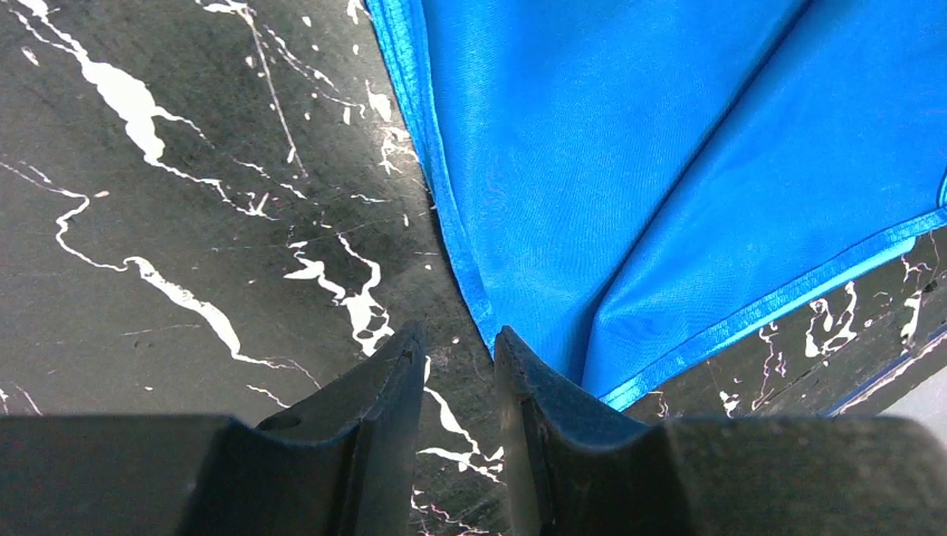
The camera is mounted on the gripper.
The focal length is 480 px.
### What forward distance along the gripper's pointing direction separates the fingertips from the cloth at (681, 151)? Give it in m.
0.081

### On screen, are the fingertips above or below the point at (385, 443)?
above

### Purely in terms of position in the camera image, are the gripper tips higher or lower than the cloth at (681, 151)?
lower

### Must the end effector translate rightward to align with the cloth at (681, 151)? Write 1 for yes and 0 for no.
1

